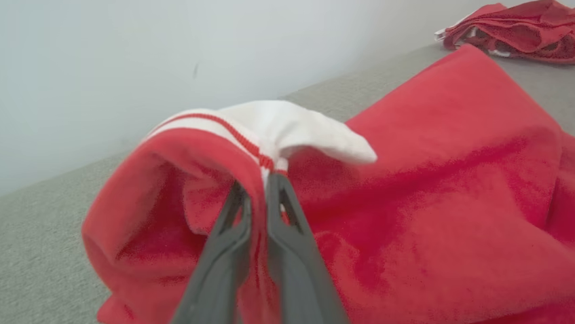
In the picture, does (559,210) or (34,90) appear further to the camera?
(34,90)

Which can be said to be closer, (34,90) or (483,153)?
(483,153)

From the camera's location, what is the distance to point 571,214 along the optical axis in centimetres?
18.1

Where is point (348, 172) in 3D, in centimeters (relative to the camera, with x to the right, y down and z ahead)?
(2.8, 0.5, 15.6)

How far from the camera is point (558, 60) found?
14.98 inches

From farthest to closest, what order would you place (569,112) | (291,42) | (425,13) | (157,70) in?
1. (425,13)
2. (291,42)
3. (157,70)
4. (569,112)

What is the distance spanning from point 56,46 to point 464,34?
48.8 centimetres

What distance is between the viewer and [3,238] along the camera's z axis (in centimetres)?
20.5

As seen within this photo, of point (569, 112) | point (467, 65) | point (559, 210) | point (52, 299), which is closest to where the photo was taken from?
point (52, 299)

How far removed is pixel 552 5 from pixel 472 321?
0.397 m

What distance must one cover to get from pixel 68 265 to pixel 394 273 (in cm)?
18.3

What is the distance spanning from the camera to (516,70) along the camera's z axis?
38.0cm

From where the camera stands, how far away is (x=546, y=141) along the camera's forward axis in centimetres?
20.2

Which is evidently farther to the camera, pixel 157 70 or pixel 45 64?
pixel 157 70

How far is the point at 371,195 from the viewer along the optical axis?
15.9 cm

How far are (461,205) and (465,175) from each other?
0.084 feet

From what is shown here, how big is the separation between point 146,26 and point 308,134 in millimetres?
362

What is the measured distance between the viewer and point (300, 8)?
1.623 ft

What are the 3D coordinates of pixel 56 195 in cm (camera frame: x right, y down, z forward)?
(-18.6, 2.7, 24.4)

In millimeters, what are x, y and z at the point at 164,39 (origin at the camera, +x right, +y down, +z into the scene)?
(-156, -156, 409)

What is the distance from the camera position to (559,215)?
0.611 feet

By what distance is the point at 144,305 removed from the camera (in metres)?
0.130

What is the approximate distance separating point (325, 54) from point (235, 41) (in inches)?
6.50
